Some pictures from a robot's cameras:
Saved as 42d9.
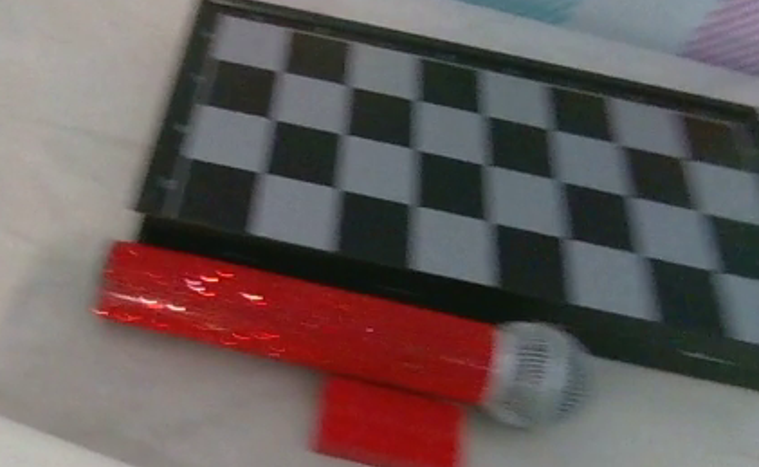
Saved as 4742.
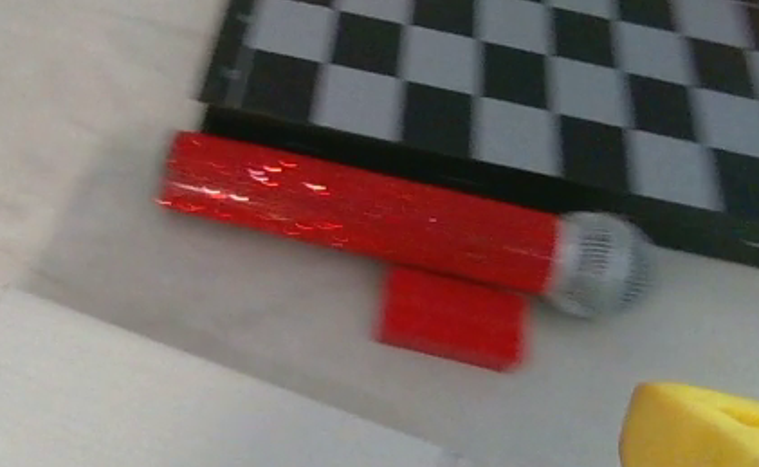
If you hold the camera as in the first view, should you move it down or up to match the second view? Down
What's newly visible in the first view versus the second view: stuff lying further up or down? Up
